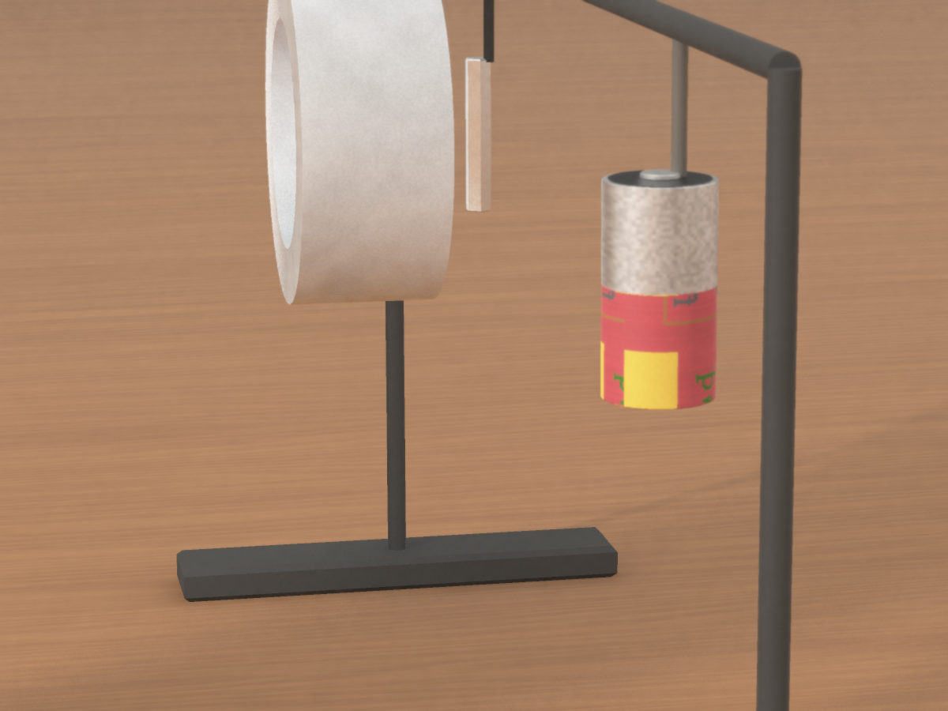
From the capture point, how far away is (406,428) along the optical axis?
130.2 cm

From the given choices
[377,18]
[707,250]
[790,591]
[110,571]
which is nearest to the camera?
[790,591]

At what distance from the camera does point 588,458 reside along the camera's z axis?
49.16 inches

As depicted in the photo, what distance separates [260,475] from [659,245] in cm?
60.7

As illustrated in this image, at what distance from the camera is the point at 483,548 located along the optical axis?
107.2 centimetres

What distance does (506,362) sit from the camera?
1.434 m

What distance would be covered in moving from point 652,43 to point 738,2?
0.411m

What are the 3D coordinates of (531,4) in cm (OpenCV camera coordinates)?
(6.3, -38.4, 318.7)

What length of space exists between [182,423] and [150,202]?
613 millimetres

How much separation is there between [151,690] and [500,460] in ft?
1.055

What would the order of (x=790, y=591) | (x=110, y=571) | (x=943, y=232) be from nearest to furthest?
(x=790, y=591) < (x=110, y=571) < (x=943, y=232)

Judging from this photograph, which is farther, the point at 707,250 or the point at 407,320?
the point at 407,320

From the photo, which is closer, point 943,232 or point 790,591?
point 790,591

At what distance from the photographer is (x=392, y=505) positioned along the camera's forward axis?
1.067 m

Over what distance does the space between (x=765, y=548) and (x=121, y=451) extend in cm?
71.4

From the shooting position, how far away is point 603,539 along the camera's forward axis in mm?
1083

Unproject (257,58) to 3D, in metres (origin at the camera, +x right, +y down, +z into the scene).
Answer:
(-0.201, -0.276, 2.702)

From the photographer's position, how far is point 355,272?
3.066ft

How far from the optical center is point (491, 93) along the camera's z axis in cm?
244.3

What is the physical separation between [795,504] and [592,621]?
0.581 feet

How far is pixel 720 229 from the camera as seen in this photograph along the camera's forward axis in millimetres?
1799

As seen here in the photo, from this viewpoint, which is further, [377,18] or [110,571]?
[110,571]

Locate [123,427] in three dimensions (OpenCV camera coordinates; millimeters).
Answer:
(-157, 32, 1306)
